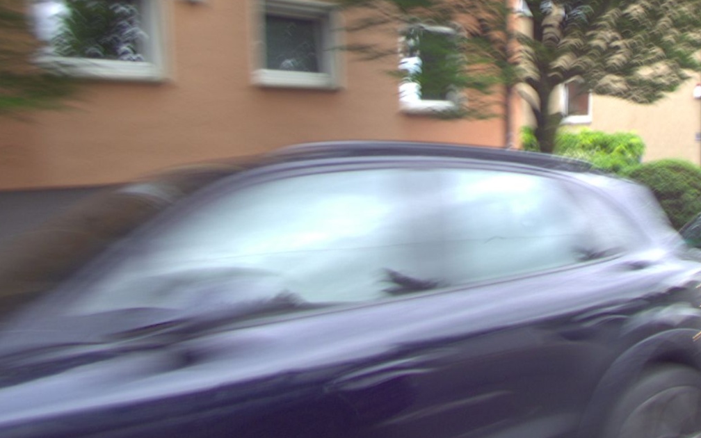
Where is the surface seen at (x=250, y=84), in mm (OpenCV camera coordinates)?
(-1297, -1712, 9235)

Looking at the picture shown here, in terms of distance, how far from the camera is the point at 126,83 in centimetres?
830

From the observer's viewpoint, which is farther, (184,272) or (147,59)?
(147,59)

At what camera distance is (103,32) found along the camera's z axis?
36.2 ft

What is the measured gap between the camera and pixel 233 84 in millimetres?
9089

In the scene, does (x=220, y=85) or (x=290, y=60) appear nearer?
(x=220, y=85)

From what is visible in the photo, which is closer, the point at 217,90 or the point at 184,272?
the point at 184,272

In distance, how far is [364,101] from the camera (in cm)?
1033

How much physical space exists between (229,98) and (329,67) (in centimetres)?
174

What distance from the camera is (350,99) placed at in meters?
10.2

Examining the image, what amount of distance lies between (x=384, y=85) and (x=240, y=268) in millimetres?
7309

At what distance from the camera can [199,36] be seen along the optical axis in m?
8.78

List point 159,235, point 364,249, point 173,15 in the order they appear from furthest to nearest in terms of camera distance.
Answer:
point 173,15 > point 364,249 > point 159,235

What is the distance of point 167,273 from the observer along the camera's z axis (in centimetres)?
357

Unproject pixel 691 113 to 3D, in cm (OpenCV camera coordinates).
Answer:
(1026, -304, 1968)

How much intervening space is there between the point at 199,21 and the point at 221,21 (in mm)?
288

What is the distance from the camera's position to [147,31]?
28.3 feet

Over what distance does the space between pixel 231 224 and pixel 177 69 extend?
7.04 meters

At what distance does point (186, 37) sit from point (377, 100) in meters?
3.01

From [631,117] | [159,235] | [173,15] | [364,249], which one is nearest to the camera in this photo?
[159,235]

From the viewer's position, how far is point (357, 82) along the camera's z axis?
1022 centimetres

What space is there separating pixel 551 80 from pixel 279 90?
12.6 feet

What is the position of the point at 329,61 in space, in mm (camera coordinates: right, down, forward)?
(-289, -2206, 10060)
